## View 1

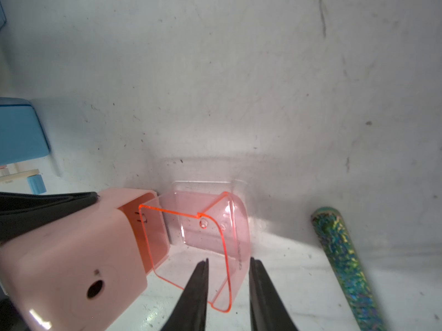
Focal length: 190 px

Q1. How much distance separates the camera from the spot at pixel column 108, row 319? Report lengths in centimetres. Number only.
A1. 10.4

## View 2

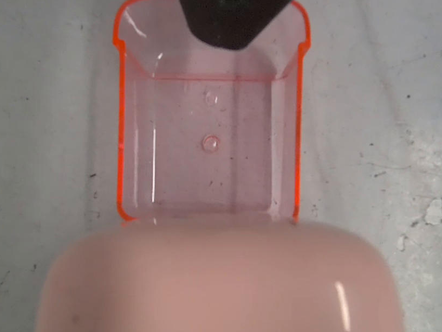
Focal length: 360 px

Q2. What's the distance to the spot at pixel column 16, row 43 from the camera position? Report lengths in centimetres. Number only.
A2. 12.9

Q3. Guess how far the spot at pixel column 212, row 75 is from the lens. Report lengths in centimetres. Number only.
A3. 12.9

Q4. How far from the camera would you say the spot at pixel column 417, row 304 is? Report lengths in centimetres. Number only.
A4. 12.2

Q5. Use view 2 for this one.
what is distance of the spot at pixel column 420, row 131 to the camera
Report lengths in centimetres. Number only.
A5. 13.0

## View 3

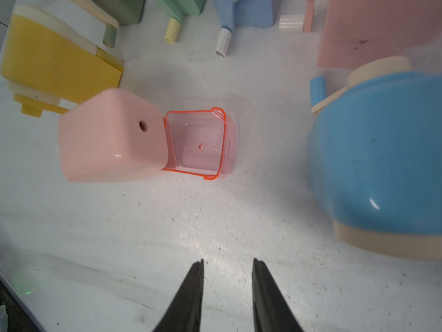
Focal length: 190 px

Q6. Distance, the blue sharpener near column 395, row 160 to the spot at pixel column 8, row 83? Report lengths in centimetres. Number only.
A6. 27.6

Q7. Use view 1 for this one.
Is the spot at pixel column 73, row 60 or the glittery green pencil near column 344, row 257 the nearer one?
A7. glittery green pencil near column 344, row 257

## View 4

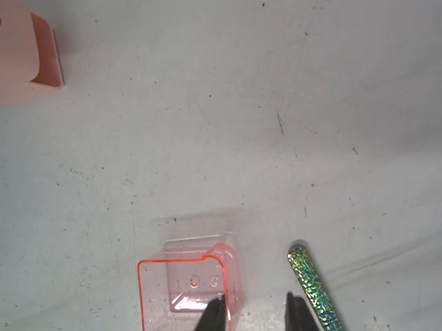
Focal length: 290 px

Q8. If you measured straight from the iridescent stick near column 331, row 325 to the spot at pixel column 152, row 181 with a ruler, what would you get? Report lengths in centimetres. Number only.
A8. 15.5

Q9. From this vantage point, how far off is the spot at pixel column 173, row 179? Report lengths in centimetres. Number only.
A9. 21.8

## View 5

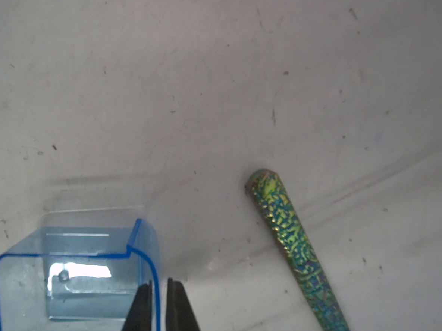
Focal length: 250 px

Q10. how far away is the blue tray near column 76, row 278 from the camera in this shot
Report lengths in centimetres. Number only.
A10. 10.3

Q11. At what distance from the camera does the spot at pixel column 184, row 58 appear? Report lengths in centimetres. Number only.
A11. 10.3

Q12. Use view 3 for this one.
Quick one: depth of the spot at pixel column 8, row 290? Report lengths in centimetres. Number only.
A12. 27.7

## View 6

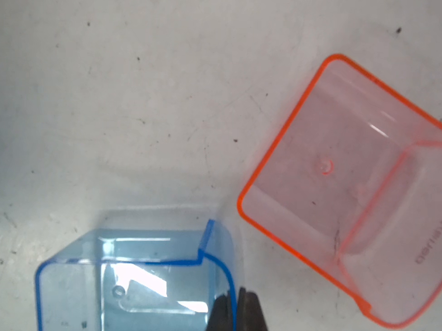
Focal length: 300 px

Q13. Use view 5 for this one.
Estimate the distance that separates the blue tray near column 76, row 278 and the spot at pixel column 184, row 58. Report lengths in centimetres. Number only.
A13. 10.2

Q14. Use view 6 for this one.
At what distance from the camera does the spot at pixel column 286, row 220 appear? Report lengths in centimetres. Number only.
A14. 11.7

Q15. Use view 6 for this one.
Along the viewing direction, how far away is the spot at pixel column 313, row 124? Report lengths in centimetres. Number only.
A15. 11.0

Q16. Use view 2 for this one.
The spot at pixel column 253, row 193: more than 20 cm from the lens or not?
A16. no

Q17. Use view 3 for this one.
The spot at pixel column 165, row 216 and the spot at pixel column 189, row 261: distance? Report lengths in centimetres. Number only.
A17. 4.9

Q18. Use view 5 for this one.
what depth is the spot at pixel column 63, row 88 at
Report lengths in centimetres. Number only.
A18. 9.1

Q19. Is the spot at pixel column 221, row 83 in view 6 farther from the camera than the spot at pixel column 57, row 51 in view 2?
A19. no

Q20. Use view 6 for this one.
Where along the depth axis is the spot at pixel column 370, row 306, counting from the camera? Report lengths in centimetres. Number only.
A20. 12.0

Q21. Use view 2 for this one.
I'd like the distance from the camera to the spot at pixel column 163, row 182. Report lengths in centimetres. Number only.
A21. 12.4

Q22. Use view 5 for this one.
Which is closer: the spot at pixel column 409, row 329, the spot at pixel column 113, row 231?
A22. spot at pixel column 113, row 231

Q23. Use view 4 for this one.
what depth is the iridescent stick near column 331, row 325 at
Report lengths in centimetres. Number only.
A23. 18.6

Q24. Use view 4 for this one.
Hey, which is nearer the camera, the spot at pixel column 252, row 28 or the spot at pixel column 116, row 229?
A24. spot at pixel column 252, row 28

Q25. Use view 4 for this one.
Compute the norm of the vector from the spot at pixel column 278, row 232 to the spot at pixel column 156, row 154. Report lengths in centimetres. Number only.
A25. 10.4

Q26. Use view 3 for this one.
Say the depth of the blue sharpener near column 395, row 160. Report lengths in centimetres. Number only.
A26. 7.0

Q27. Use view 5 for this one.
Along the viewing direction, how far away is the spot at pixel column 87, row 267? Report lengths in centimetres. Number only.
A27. 10.3

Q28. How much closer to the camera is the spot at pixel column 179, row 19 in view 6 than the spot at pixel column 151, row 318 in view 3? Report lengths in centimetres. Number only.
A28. 9.3

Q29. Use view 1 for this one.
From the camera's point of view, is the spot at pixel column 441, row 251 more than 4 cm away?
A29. yes

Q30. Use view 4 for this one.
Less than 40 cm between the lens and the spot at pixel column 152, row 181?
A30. yes

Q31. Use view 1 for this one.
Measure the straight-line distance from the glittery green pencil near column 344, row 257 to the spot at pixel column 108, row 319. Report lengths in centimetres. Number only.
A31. 12.9

